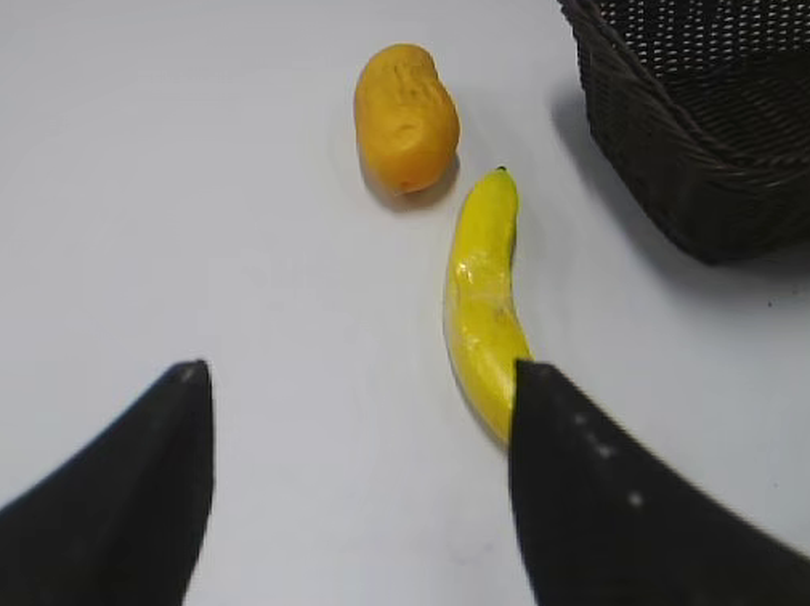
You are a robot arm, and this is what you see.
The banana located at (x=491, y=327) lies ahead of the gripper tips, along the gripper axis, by 185 millimetres.
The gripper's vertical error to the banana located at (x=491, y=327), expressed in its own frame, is 91 millimetres down.
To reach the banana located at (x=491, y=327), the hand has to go right.
